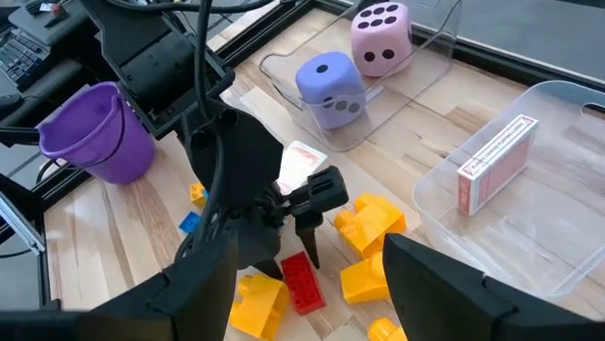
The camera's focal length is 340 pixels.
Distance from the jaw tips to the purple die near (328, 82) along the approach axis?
37.5 centimetres forward.
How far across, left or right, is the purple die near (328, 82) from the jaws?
About 5.4 centimetres to the right.
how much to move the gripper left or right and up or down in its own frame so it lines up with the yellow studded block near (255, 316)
It's 3.8 centimetres to the left and 20.2 centimetres down in the gripper's frame.
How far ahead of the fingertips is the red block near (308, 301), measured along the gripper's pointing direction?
The red block near (308, 301) is 20.3 centimetres ahead.
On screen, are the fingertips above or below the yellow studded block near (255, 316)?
In the 2D image, the fingertips are above the yellow studded block near (255, 316).
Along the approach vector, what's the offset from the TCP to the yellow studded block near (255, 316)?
Approx. 19.4 centimetres.
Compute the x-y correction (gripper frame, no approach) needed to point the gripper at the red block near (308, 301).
The sideways and vertical offset from the gripper's axis to the red block near (308, 301) is 1.9 centimetres to the right and 18.8 centimetres down.
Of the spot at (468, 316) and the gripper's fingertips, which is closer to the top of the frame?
The gripper's fingertips are nearer the top of the frame than the spot at (468, 316).
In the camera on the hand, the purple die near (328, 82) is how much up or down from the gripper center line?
Around 2.9 centimetres up, I think.
